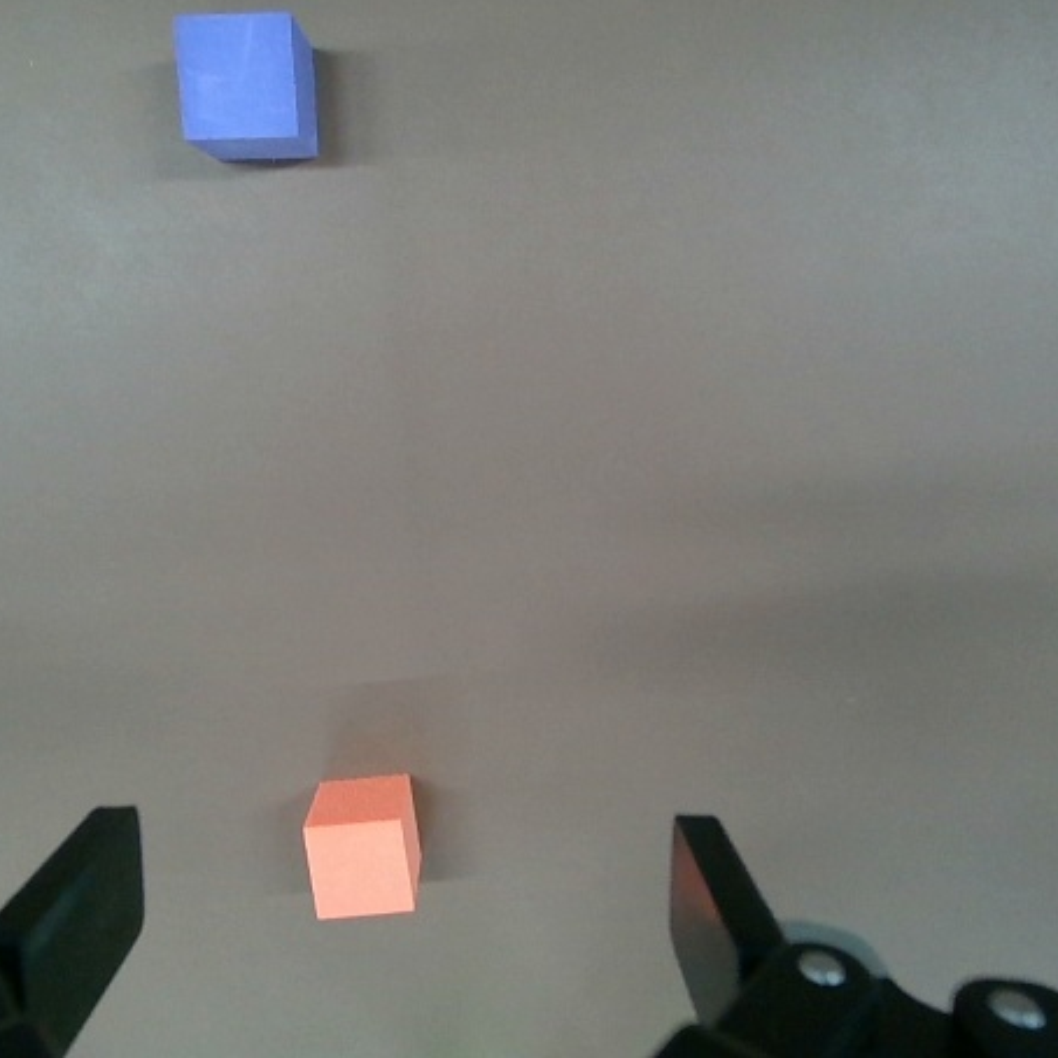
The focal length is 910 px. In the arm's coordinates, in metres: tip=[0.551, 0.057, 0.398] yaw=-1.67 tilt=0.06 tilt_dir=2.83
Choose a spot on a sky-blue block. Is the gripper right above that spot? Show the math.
Sky-blue block: pixel (248, 101)
Where the gripper would land: (458, 488)
Gap right in the picture ≈ -0.103 m
Gap up in the picture ≈ 0.212 m
Picture right, in the arm's axes = (cos(yaw), sin(yaw)) = (cos(-1.67), sin(-1.67)) = (-0.099, -0.995)
Picture up, in the arm's axes = (-sin(yaw), cos(yaw)) = (0.995, -0.099)
Move = gap right × picture right + gap up × picture up = -0.103 × (-0.099, -0.995) + 0.212 × (0.995, -0.099) = (0.221, 0.081) m
New position = tip + move = (0.551, 0.057) + (0.221, 0.081) = (0.772, 0.138) m
Distance to move = √(0.221² + 0.081²) = 0.235 m
Lined up (within 0.02 m)? 0.235 ≥ 0.02, so no
